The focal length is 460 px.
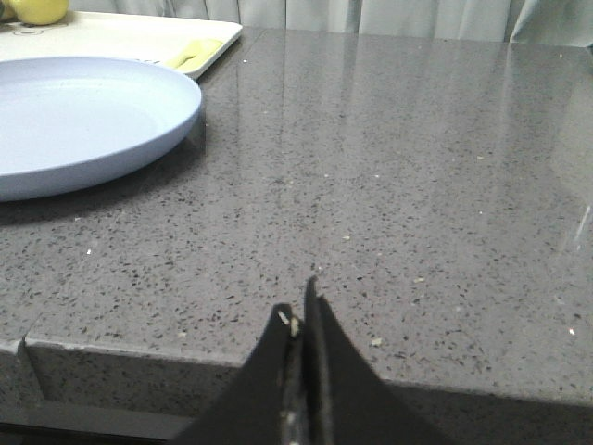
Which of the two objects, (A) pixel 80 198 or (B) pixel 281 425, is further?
(A) pixel 80 198

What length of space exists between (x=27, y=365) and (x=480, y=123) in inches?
14.61

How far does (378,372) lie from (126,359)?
9.7 cm

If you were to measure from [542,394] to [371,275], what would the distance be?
83 mm

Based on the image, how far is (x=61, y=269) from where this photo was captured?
217mm

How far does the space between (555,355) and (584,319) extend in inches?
1.22

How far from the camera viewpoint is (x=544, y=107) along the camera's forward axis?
44.2cm

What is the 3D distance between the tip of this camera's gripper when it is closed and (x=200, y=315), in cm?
9.0

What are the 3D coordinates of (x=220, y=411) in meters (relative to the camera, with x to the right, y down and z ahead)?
(-0.011, 0.030, 0.070)

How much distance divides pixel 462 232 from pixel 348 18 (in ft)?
1.767

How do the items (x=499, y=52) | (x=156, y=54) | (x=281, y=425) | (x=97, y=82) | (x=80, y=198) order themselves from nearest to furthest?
(x=281, y=425) → (x=80, y=198) → (x=97, y=82) → (x=156, y=54) → (x=499, y=52)

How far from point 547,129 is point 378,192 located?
0.202 metres

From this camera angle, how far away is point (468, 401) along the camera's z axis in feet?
0.560

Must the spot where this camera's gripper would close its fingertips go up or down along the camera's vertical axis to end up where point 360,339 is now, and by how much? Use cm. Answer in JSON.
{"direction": "down", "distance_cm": 2.0}

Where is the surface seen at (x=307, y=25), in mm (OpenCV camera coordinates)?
(21, -288, 708)

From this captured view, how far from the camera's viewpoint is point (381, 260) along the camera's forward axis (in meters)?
0.232

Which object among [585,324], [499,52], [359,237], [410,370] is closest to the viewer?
[410,370]

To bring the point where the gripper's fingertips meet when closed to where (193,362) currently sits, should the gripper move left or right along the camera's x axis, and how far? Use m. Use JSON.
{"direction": "left", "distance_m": 0.042}

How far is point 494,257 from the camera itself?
0.238 meters

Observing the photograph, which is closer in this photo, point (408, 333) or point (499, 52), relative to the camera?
point (408, 333)

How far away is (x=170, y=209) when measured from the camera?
0.265 metres

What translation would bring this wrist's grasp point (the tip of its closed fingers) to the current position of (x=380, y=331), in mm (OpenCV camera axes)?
(33, 18, 75)

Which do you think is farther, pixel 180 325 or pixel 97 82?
pixel 97 82

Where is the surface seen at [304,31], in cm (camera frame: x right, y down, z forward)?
(1.7, -27.6, 70.0)

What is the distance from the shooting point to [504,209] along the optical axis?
11.00 inches

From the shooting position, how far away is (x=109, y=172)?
26.2cm

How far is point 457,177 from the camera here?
0.312 meters
